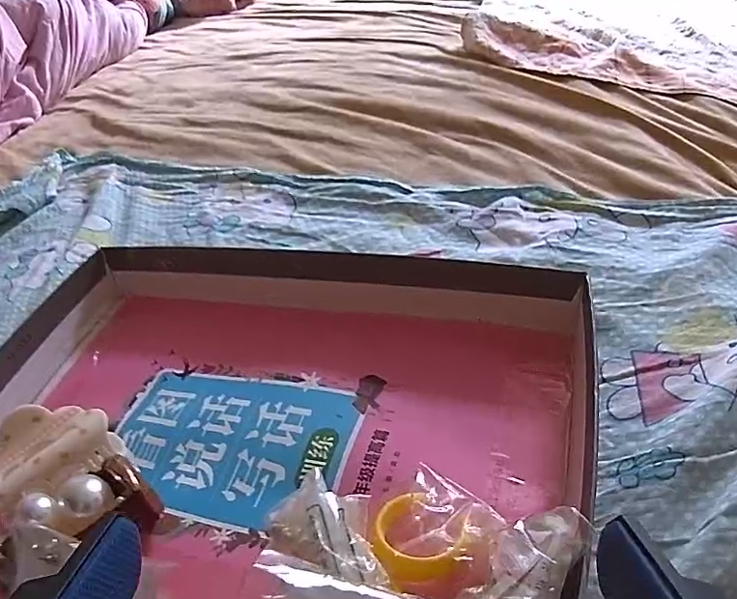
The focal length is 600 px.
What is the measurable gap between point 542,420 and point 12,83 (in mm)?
967

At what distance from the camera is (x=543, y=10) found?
934 millimetres

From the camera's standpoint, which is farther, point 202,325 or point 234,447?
point 202,325

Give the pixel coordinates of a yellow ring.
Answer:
[423, 547]

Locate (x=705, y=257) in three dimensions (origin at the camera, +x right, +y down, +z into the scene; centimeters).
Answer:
(20.5, -3.0, 32.0)

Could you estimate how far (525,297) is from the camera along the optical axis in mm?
298

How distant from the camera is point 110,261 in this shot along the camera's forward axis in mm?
368

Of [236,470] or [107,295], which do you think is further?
[107,295]

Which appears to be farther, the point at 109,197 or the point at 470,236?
the point at 109,197

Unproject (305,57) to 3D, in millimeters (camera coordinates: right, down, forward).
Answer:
(-91, -357, 818)

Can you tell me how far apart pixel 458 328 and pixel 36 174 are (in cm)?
52.0

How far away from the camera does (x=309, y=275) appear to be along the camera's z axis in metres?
0.332

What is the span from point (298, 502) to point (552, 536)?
0.086 metres

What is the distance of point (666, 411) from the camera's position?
9.57 inches

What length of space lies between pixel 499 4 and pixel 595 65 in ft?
1.530

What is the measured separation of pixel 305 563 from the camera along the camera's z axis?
6.97 inches

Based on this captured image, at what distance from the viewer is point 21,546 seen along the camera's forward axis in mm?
189

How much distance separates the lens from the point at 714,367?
0.255 metres
